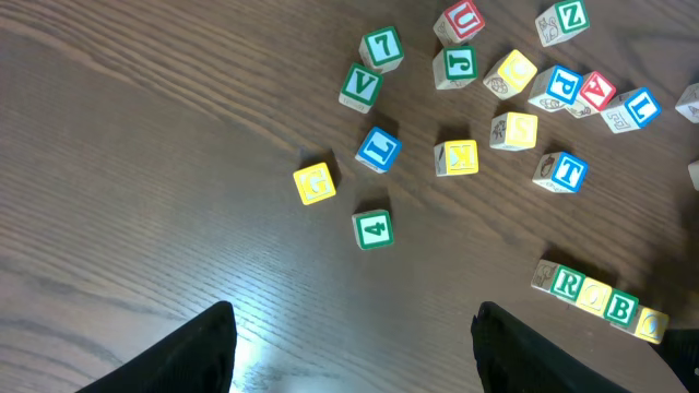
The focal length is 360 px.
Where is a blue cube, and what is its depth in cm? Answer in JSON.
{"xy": [379, 149], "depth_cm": 31.4}
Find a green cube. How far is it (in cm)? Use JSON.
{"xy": [372, 227], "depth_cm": 31.4}
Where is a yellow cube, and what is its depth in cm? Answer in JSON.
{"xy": [314, 185], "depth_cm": 30.9}
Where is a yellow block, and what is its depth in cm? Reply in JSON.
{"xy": [595, 293], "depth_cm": 33.6}
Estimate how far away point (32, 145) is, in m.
0.31
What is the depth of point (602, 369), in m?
0.37
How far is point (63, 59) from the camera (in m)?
0.32
